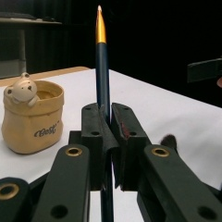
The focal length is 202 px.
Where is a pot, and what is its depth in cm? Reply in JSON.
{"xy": [32, 118], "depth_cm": 24.4}
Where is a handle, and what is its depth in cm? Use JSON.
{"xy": [102, 69], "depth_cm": 10.3}
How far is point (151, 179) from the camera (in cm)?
6.6
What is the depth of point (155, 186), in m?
0.062
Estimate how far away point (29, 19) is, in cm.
144.9
